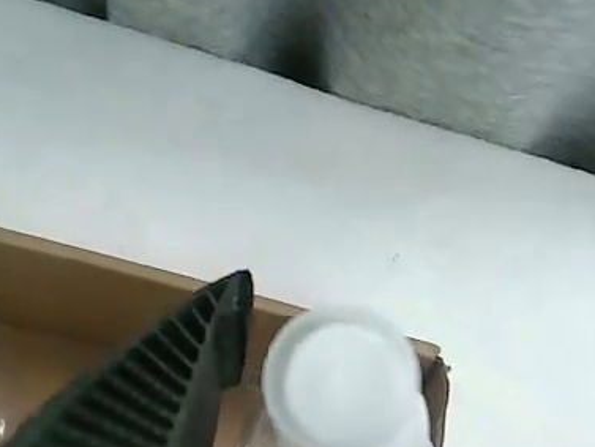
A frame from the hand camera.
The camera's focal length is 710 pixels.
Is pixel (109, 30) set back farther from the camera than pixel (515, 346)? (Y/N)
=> Y
